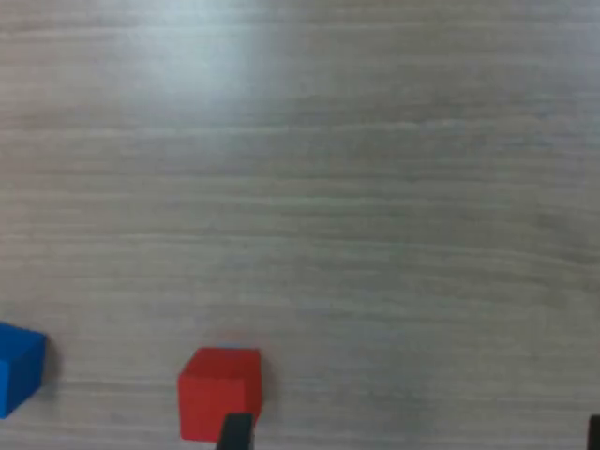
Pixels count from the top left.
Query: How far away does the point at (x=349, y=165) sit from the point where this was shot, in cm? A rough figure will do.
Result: ~21 centimeters
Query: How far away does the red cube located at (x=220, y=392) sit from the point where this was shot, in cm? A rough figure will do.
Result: ~21 centimeters
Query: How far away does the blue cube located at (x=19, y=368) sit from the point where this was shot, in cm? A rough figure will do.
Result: ~22 centimeters
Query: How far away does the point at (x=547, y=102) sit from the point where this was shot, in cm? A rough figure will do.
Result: ~20 centimeters
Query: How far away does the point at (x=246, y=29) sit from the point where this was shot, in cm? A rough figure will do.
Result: ~21 centimeters
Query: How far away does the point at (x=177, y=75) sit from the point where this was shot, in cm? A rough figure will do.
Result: ~21 centimeters
